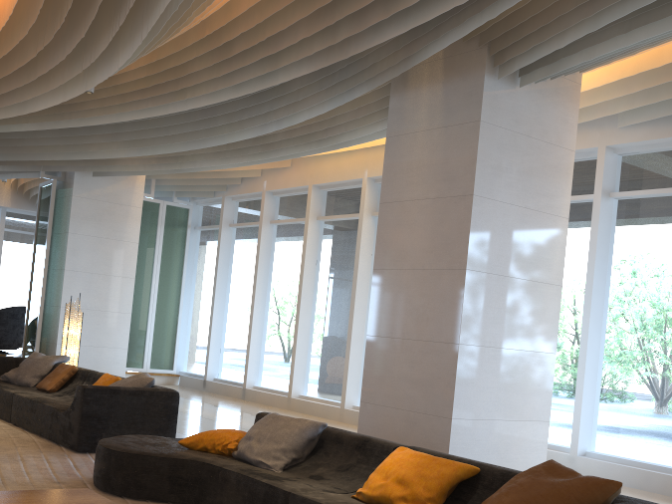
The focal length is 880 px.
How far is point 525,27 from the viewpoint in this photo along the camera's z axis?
6927mm

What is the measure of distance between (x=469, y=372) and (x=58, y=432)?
12.0ft

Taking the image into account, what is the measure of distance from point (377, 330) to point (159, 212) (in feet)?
30.6

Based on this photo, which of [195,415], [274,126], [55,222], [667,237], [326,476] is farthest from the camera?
[55,222]

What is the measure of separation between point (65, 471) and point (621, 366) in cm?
559

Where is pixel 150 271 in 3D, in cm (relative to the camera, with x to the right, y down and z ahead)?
(-341, 37, 1651)

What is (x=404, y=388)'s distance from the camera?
25.3 ft

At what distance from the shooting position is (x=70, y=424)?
7.63m

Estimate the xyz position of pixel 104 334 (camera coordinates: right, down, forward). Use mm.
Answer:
(-4008, 1433, 15440)

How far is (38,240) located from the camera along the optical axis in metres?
15.9

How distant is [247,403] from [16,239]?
10.8 meters

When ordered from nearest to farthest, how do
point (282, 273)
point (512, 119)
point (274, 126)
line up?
point (512, 119) → point (274, 126) → point (282, 273)

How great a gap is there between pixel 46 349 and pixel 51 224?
6.99ft

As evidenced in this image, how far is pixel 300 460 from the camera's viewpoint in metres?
5.83

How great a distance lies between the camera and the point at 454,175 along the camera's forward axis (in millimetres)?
7596

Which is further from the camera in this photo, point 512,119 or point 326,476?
point 512,119

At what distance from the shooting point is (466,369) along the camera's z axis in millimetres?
7303

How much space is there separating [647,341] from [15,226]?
17389mm

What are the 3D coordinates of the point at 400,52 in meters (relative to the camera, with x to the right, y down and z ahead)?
(0.55, -1.68, 7.61)

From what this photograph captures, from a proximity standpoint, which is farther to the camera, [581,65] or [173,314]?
[173,314]

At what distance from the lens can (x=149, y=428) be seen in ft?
25.7

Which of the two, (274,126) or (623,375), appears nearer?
(623,375)

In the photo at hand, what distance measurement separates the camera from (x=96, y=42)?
341 inches
